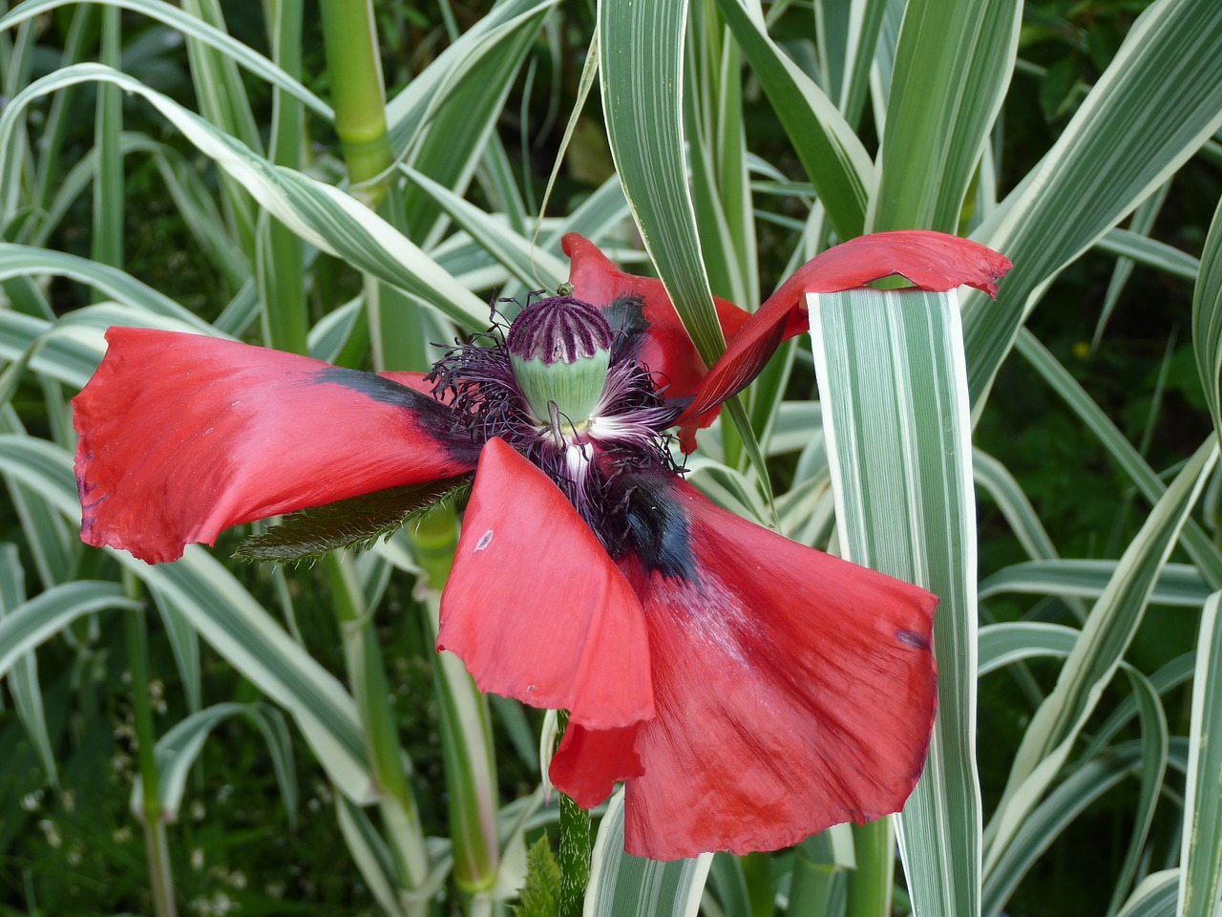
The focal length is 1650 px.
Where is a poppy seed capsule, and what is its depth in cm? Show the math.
Pixel: (559, 357)
Edge pixels: (558, 296), (563, 419)
Size in the image = √((563 − 558)² + (419 − 296)²) = 123 px
Actual size ≈ 2.3 cm
Depth = focal length × actual size / size in the image = 1650 × 2.3 / 123 = 30.9 cm
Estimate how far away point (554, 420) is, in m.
0.320
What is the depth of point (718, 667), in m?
0.275
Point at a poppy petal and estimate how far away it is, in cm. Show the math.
Pixel: (237, 437)
Edge pixels: (79, 445), (465, 437)
Size in the image = √((465 − 79)² + (445 − 437)²) = 386 px
Actual size ≈ 6.7 cm
Depth = focal length × actual size / size in the image = 1650 × 6.7 / 386 = 28.6 cm
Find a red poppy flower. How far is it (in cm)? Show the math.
Pixel: (565, 535)
Edge pixels: (110, 344), (932, 689)
Size in the image = √((932 − 110)² + (689 − 344)²) = 891 px
Actual size ≈ 15.0 cm
Depth = focal length × actual size / size in the image = 1650 × 15.0 / 891 = 27.8 cm
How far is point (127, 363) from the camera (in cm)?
29.2
